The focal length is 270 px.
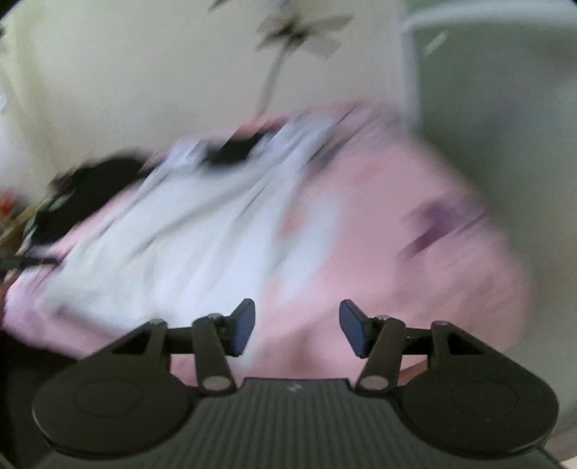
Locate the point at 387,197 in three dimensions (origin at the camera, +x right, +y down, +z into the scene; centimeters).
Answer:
(11.1, -5.4, 30.8)

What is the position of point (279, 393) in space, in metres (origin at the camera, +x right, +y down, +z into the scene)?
(-0.004, 0.034, 0.053)

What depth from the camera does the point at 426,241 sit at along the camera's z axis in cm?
23.9

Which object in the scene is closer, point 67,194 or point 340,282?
point 340,282

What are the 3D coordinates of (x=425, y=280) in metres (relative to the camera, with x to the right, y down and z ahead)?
(0.111, 0.034, 0.210)

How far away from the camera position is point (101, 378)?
0.05 meters

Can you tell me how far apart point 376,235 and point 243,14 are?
2.249 feet

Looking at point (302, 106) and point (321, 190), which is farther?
point (302, 106)

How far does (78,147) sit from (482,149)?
1231mm

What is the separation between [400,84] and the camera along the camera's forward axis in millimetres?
600

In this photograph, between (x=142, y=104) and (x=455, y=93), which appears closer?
(x=455, y=93)

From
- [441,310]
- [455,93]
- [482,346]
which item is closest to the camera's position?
[482,346]

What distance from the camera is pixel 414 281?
21.1cm

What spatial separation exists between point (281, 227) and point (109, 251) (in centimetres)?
28.2

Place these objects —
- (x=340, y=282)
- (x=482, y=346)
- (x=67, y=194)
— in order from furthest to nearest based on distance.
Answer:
(x=67, y=194)
(x=340, y=282)
(x=482, y=346)

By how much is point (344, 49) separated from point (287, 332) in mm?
702

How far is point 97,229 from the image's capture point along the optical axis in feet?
1.33

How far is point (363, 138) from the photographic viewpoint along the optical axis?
0.47 m

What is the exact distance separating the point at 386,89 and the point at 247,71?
15.25 inches

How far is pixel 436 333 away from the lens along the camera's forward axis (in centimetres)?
7.7

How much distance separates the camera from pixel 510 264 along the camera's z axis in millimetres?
208

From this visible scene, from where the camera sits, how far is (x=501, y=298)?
0.18 metres

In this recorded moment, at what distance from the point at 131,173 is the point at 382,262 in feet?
2.22
